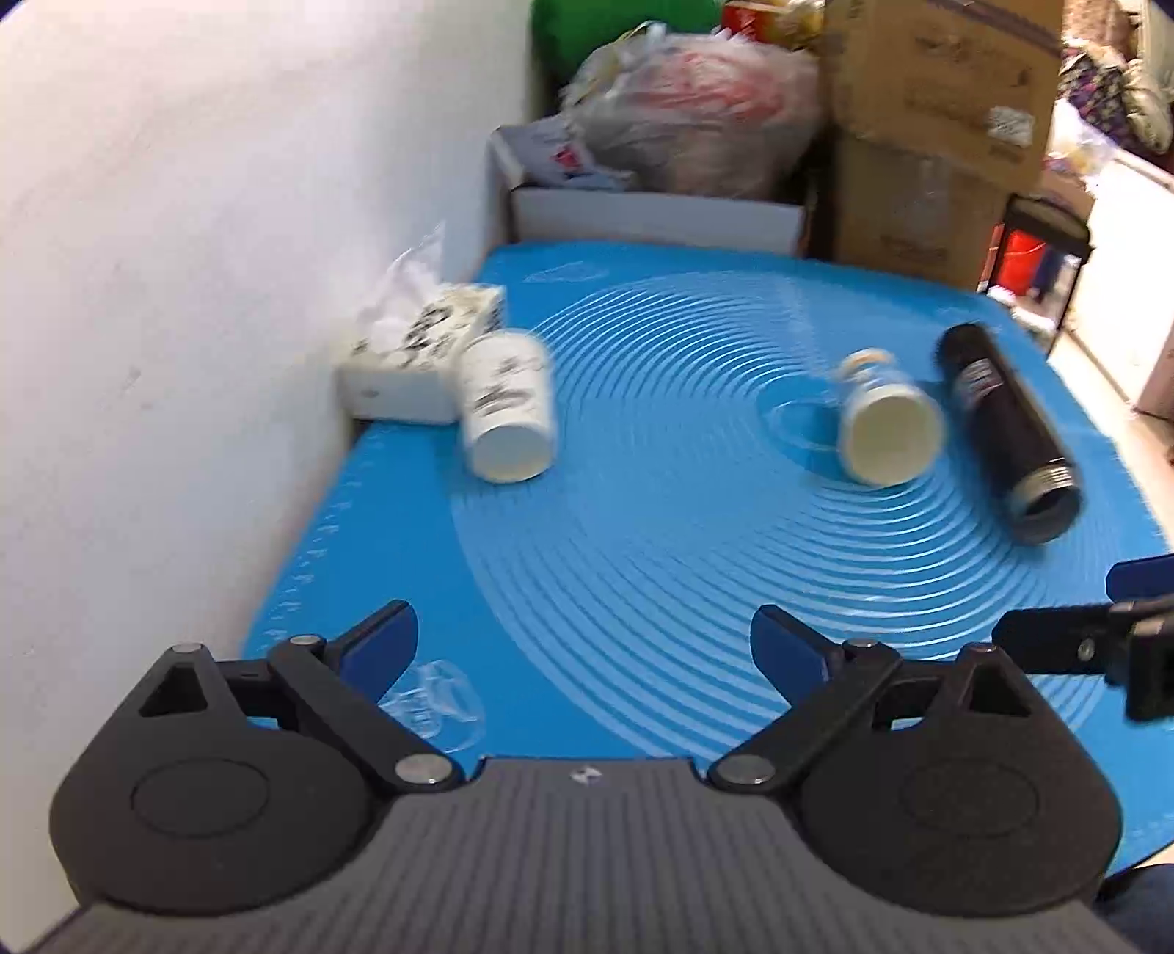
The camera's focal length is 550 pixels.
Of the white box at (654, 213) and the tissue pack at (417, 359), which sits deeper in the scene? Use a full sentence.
Given the white box at (654, 213) and the tissue pack at (417, 359), the farther one from the lens is the white box.

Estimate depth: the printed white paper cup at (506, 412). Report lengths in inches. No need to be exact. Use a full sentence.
Along the camera's viewing axis, the printed white paper cup at (506, 412) is 12 inches out.

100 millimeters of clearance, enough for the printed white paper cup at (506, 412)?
yes

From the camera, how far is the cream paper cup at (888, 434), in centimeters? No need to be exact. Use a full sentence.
The cream paper cup at (888, 434) sits 31 centimeters from the camera.

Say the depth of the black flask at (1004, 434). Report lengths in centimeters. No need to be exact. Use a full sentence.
Along the camera's viewing axis, the black flask at (1004, 434) is 29 centimeters out.

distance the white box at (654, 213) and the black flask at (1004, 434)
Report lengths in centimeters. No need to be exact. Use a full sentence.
The actual distance between the white box at (654, 213) and the black flask at (1004, 434) is close to 48 centimeters.

